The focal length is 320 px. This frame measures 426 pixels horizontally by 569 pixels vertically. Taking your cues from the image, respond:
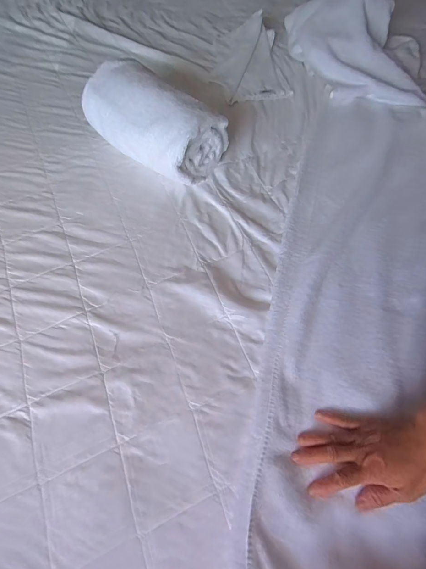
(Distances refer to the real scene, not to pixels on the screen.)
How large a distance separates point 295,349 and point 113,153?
1.788 ft

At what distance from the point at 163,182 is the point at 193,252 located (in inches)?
7.14

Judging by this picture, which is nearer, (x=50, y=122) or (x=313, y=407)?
(x=313, y=407)

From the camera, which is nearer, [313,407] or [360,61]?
[313,407]

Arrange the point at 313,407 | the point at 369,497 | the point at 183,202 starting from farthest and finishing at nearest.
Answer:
the point at 183,202, the point at 313,407, the point at 369,497

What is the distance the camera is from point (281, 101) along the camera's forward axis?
2.526ft

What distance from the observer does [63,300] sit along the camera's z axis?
50.7 cm

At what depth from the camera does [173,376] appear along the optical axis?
463mm

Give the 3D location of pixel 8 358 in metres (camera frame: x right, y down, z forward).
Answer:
(-0.304, 0.109, 0.465)

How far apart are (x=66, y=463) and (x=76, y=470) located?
16 mm

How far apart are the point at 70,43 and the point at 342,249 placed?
93.2cm

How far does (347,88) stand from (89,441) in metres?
0.874

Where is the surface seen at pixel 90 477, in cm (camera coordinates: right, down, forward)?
(-15.5, 24.3, 40.5)

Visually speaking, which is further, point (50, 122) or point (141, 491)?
point (50, 122)

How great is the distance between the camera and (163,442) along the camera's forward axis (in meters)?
0.428

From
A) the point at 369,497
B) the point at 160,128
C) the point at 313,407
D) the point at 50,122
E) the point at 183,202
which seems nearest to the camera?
the point at 369,497

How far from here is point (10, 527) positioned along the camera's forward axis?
15.03 inches

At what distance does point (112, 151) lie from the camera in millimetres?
673

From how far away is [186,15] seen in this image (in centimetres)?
94.1

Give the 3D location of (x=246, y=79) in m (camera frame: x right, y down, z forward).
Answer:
(0.082, -0.504, 0.765)

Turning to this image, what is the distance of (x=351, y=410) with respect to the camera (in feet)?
1.440

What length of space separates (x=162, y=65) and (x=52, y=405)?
2.746ft

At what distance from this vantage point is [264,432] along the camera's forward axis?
1.375 feet
